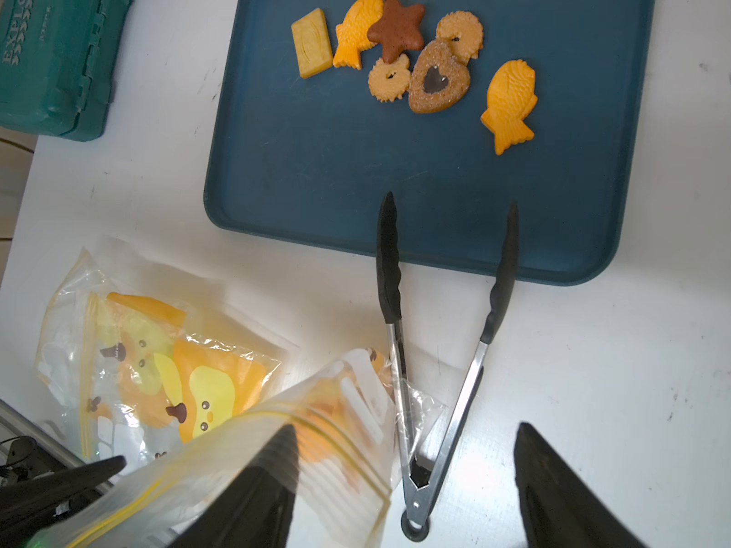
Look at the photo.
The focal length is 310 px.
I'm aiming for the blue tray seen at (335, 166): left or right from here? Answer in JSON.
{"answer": "left"}
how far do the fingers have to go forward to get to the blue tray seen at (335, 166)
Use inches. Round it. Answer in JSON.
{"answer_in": 9}
